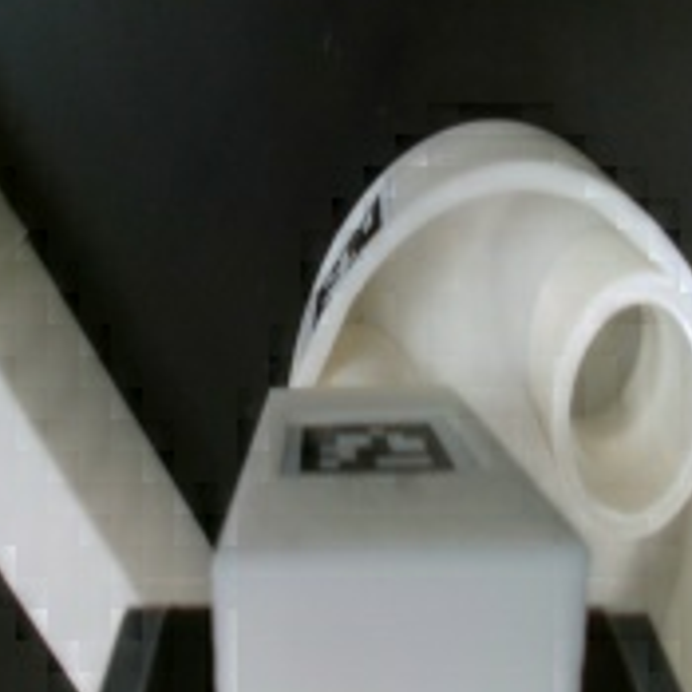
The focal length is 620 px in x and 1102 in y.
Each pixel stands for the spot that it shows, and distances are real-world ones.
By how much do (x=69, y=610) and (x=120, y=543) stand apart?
13 millimetres

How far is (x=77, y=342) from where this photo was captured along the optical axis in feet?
0.50

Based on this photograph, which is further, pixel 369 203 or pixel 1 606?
pixel 1 606

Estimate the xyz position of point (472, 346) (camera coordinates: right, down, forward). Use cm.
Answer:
(3.0, 0.0, 15.0)

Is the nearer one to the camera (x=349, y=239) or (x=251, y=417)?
(x=349, y=239)

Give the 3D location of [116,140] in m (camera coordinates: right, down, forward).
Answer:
(-0.055, -0.028, 0.148)

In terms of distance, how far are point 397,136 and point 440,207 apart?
0.03 metres

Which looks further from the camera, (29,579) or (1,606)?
(1,606)

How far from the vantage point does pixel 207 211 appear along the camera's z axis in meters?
0.15

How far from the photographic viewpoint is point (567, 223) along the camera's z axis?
0.14m

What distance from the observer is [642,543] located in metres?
0.16

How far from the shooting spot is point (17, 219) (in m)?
0.15

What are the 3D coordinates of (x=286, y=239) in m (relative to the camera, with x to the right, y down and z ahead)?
(-0.015, -0.015, 0.152)

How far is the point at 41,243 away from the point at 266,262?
0.181ft

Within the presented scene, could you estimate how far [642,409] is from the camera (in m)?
0.14

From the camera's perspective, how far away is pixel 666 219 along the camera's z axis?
0.15m

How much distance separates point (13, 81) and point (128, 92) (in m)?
0.03

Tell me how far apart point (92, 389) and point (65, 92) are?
0.04m

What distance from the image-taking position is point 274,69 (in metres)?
0.14

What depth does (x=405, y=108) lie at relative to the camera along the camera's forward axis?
0.478 feet

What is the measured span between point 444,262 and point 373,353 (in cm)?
2.0
